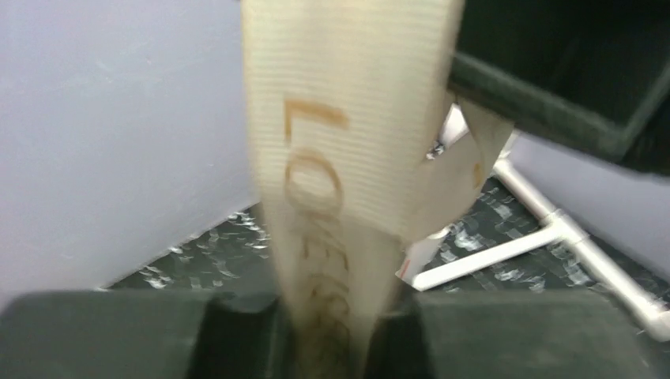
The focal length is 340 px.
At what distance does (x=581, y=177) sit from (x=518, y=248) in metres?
0.19

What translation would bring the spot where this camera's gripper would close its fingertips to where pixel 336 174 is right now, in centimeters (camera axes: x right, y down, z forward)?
(0.4, -2.1, -8.9)

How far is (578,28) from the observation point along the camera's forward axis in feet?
0.20

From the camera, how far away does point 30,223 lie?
0.34m

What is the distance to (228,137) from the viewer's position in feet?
1.52

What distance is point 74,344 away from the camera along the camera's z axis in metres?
0.05

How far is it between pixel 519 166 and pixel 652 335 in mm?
765

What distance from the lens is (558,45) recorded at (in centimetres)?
6.1

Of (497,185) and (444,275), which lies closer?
(444,275)

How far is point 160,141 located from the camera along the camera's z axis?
15.41 inches

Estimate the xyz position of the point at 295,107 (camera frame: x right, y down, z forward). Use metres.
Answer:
(-0.005, -0.014, 0.057)

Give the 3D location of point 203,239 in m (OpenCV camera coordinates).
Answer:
(-0.194, 0.072, 0.527)

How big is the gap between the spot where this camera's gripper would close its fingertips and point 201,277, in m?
0.06

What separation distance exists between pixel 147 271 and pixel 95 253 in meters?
0.07

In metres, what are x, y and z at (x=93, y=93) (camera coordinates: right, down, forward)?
(-0.217, -0.092, 0.311)

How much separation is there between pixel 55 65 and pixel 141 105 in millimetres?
80

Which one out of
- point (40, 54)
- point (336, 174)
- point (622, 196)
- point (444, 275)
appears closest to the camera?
point (336, 174)

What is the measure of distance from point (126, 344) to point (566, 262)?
0.70 meters

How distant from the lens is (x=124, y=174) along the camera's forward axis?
382 millimetres

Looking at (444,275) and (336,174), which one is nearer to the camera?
(336,174)

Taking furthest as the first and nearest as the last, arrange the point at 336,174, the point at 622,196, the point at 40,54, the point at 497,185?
the point at 497,185 → the point at 622,196 → the point at 40,54 → the point at 336,174

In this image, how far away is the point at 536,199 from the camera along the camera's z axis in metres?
0.66

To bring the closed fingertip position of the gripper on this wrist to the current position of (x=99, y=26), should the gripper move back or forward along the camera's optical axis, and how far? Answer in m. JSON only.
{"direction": "forward", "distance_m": 0.135}

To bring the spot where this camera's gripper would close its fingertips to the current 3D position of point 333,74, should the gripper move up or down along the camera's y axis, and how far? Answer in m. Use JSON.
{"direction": "up", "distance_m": 0.036}

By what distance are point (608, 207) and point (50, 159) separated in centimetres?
83.6

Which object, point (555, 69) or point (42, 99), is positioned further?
point (42, 99)

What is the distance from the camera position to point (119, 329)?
0.06m
